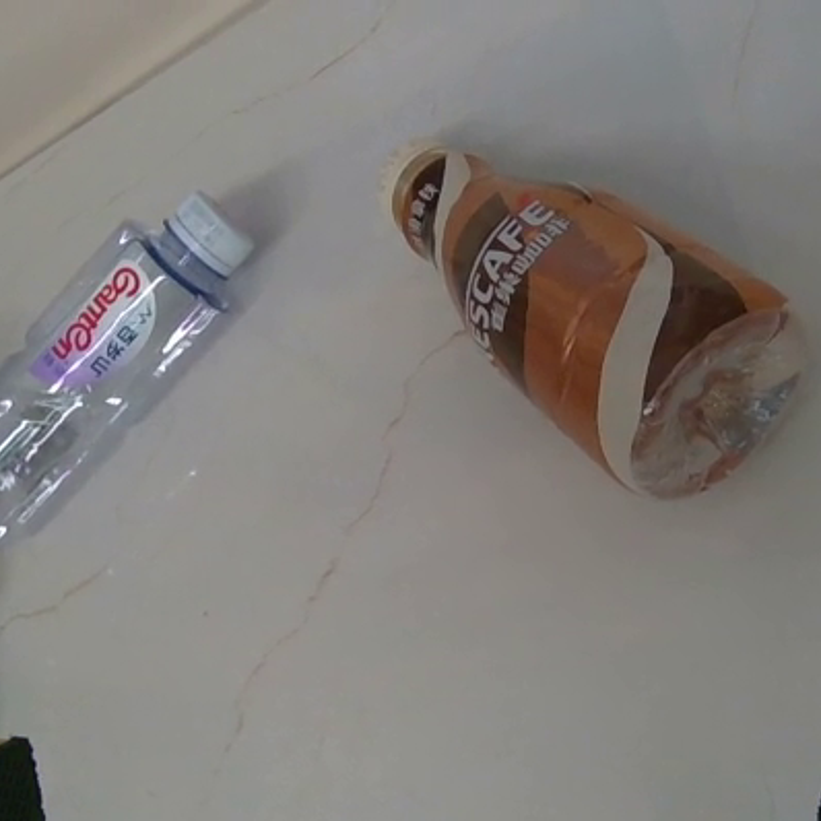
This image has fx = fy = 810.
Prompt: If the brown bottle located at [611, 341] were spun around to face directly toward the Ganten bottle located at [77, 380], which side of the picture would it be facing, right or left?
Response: left

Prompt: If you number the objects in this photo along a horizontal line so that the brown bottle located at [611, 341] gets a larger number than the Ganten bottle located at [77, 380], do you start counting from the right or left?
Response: left

